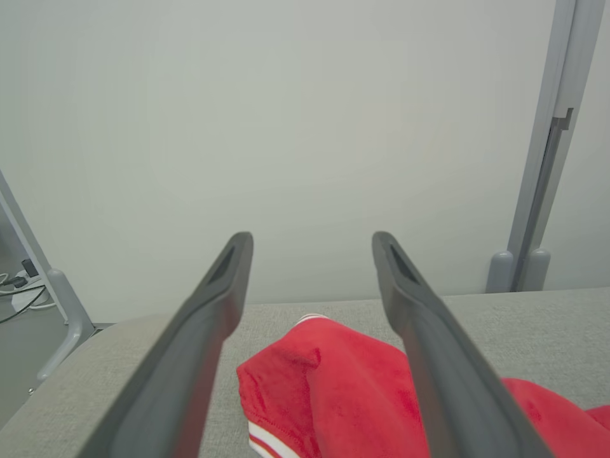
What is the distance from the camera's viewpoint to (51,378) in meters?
0.317

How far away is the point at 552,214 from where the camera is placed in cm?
52.8

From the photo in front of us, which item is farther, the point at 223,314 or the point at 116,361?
the point at 116,361

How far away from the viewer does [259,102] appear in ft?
1.605

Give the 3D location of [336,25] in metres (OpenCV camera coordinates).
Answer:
(0.044, -0.288, 0.426)

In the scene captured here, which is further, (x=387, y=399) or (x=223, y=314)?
(x=387, y=399)

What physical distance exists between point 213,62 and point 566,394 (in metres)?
0.557

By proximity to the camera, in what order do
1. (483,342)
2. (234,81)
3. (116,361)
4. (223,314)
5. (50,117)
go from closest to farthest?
(223,314)
(483,342)
(116,361)
(234,81)
(50,117)

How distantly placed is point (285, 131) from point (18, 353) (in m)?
0.940

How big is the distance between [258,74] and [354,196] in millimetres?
252

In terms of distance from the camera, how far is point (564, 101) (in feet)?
1.452

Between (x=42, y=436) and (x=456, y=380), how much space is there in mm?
338

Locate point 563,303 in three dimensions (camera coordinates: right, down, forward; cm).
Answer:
(26.6, 7.7, 30.2)

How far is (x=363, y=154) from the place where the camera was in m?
0.511

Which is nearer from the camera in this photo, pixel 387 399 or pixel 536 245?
pixel 387 399

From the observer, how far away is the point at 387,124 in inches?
19.05

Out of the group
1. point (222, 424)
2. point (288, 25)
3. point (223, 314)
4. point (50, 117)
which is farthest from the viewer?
point (50, 117)

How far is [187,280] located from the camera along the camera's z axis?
0.683 meters

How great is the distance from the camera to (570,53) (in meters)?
0.411

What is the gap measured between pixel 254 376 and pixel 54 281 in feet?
2.377

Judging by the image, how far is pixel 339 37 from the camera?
433 mm

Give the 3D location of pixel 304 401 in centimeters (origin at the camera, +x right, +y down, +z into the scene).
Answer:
(-0.1, 11.3, 20.5)

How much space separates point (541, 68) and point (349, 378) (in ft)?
1.677
